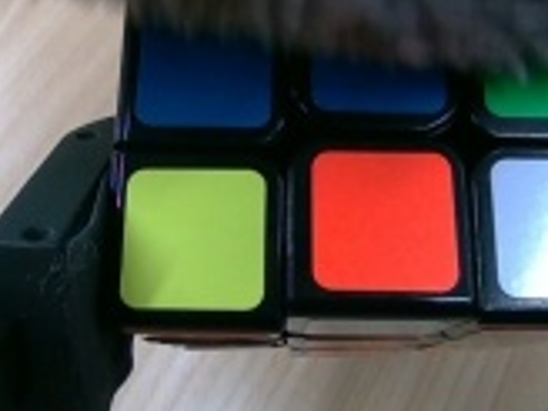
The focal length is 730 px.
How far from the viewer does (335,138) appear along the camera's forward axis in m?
0.07

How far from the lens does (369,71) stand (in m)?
0.07

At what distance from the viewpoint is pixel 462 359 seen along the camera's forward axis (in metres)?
0.17

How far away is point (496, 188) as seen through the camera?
0.07 meters

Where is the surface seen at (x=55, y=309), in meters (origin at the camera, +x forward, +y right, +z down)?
(0.064, -0.019, 0.009)

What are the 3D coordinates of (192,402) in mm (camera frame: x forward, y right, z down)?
(178, -20, 47)

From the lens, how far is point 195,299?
0.214ft

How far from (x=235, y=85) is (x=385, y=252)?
0.02 meters

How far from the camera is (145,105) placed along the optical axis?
0.07 meters

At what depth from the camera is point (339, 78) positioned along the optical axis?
70mm

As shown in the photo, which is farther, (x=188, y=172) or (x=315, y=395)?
(x=315, y=395)

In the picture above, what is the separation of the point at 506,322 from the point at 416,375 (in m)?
0.11

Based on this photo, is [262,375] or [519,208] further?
[262,375]

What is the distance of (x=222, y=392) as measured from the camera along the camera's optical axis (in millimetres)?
178

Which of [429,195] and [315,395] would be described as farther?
[315,395]

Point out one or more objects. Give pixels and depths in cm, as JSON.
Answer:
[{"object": "colour-tiled puzzle cube", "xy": [379, 222], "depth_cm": 6.6}]
